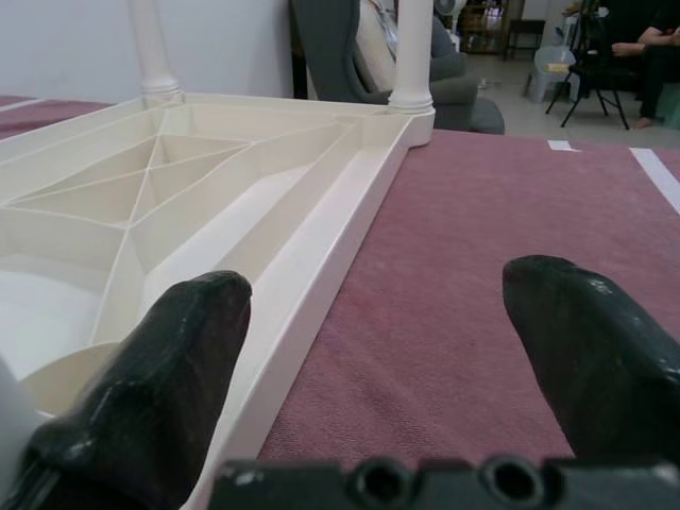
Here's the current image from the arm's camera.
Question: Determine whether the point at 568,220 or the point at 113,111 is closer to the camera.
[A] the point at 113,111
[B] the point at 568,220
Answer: B

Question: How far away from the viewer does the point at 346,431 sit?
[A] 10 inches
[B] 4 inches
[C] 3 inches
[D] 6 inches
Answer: D

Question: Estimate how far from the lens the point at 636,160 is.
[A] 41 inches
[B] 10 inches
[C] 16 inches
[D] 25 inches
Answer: C

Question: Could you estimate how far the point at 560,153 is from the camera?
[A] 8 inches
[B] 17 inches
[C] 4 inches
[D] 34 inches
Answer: B

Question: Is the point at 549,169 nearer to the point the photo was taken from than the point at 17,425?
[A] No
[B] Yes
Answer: A

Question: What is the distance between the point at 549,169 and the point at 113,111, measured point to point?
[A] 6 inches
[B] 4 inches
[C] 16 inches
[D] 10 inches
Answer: C

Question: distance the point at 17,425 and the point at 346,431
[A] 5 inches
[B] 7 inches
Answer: A

